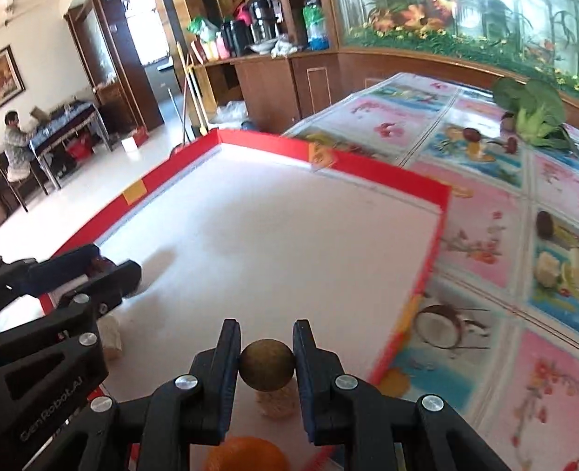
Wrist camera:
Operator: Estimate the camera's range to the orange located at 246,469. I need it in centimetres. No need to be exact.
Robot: 8 cm.
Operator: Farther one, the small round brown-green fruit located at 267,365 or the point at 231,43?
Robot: The point at 231,43.
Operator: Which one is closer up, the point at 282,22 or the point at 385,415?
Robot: The point at 385,415.
